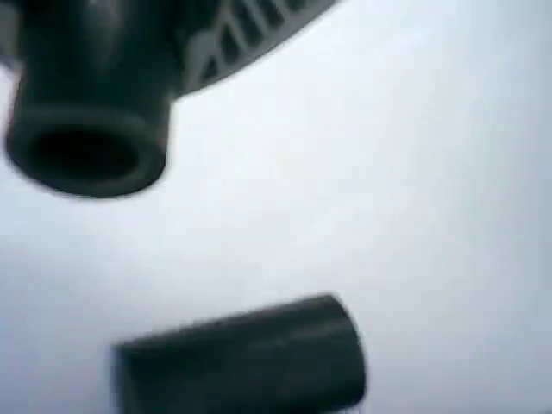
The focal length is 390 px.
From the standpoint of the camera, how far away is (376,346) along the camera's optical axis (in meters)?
0.22

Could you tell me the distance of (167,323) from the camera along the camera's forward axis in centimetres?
20.7

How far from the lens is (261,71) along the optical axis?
15.7 centimetres

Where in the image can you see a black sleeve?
[246, 362]

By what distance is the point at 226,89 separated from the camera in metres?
0.16

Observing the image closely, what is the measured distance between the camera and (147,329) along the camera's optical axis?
0.21m

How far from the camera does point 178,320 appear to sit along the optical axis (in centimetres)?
20.7

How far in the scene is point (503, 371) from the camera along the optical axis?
0.23m

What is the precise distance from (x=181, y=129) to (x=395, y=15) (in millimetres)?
96

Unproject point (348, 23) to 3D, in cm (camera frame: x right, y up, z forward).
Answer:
(3.0, 6.8, 15.1)

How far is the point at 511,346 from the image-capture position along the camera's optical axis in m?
0.22

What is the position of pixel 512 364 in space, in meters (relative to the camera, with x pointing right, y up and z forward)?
(0.138, -0.093, 0.224)
